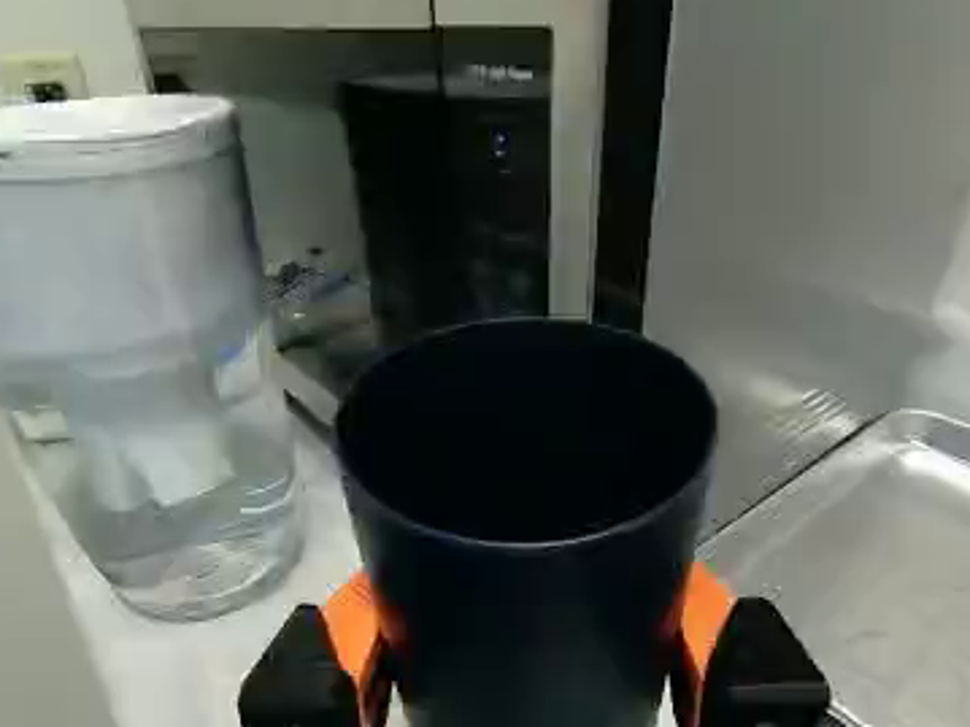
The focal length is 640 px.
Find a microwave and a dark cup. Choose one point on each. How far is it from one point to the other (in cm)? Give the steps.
Microwave: pixel (690, 120), depth ≈ 21.6 cm
Dark cup: pixel (528, 458), depth ≈ 17.6 cm
Offset in the image plane ≈ 12.8 cm
Depth offset = 21.6 - 17.6 = 4.0 cm
Distance = √(offset in the image plane² + depth offset²) = √(12.8² + 4.0²) = 13.4 cm
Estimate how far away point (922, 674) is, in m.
0.333
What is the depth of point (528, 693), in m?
0.120
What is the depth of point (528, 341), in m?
0.162
